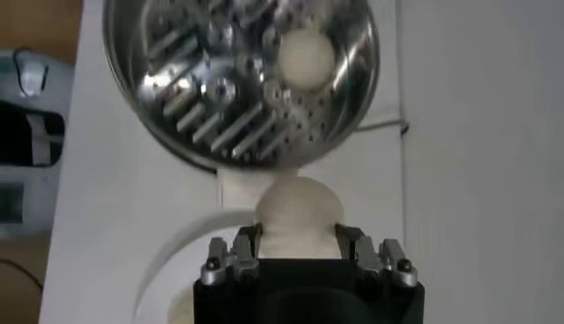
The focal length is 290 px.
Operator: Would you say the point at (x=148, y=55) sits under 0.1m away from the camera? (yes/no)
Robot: no
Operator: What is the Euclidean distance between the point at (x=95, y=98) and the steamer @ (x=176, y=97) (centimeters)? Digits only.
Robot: 20.8
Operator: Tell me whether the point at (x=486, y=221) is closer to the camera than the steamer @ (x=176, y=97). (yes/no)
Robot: no
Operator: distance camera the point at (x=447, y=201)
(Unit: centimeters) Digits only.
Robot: 51.1
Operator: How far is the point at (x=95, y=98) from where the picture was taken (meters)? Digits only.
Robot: 0.460
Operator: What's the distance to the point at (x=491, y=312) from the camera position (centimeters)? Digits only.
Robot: 40.5
